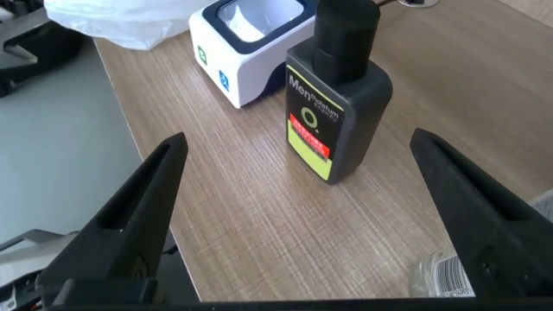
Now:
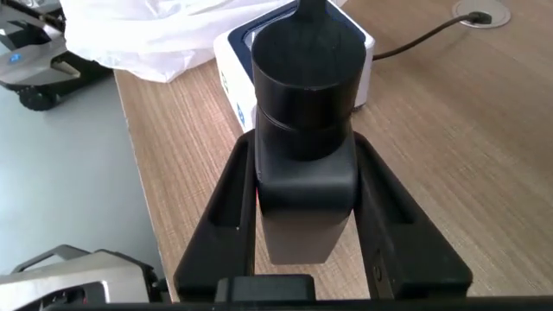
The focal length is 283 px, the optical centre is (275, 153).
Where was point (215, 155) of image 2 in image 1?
[195, 109]
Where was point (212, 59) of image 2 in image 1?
[187, 30]
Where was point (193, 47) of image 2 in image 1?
[172, 17]
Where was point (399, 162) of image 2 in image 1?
hidden
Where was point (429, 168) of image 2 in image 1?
hidden
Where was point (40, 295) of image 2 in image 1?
[11, 279]
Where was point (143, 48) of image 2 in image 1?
[124, 18]
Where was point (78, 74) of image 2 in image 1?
[35, 59]
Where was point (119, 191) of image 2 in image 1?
[89, 178]
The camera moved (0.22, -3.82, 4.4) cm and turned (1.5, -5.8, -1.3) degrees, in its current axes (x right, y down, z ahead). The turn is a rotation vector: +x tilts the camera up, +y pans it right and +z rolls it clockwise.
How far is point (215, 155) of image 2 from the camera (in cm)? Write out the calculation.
Same point in image 1: (195, 109)
Lens distortion: small
With the camera's turn undone = (195, 109) rotated by (-1.5, 5.8, 1.3) degrees = (226, 116)
Shift in y = 116 - 155 = -39 px
Pixels from centre = 116 - 153 = -37 px
Depth = (focal length * move down - pixels from centre * move ahead) / shift = (283 * (-3.82) - (-37) * 4.4) / (-39) = (-1081.06 - (-162.8)) / (-39) = -918.26 / (-39) = 23.5 cm
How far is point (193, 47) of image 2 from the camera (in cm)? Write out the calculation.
Same point in image 1: (172, 17)
Lens distortion: small
With the camera's turn undone = (172, 17) rotated by (-1.5, 5.8, 1.3) degrees = (207, 28)
Shift in y = 28 - 47 = -19 px
Pixels from centre = 28 - 153 = -125 px
Depth = (focal length * move down - pixels from centre * move ahead) / shift = (283 * (-3.82) - (-125) * 4.4) / (-19) = (-1081.06 - (-550)) / (-19) = -531.06 / (-19) = 28.0 cm
